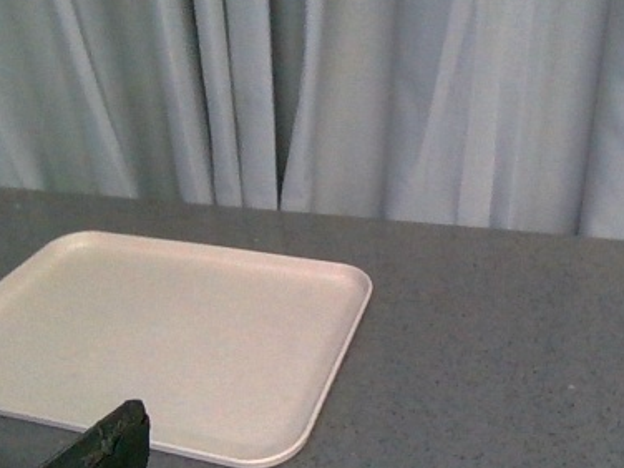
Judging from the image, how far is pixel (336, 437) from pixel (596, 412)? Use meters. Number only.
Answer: 0.17
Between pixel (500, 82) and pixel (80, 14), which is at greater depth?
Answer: pixel (80, 14)
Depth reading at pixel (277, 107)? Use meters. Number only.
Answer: 0.66
